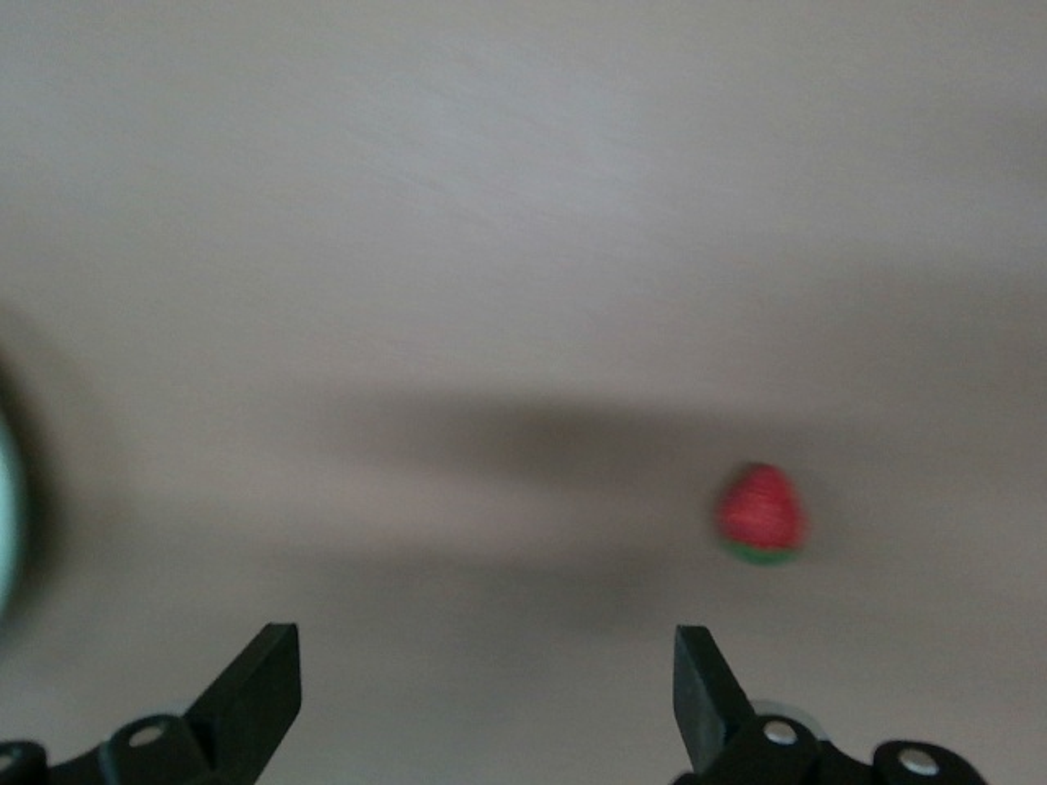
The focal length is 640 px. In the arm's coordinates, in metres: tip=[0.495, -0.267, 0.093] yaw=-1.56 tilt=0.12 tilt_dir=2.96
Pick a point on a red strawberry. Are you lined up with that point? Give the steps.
Red strawberry: pixel (761, 519)
Going straight down, the gripper lands at: (509, 498)
Gap right in the image ≈ 0.096 m
Gap up in the image ≈ -0.001 m
Image right, in the arm's axes = (cos(yaw), sin(yaw)) = (cos(-1.56), sin(-1.56)) = (0.011, -1.000)
Image up, in the arm's axes = (-sin(yaw), cos(yaw)) = (1.000, 0.011)
Move = gap right · image right + gap up · image up = 0.096 · (0.011, -1.000) + (-0.001) · (1.000, 0.011) = (0.000, -0.096) m
Goal = tip + move = (0.495, -0.267) + (0.000, -0.096) = (0.495, -0.363) m
Length of the move = √(0.000² + (-0.096)²) = 0.096 m
Lined up (within 0.02 m)? 0.096 ≥ 0.02, so no
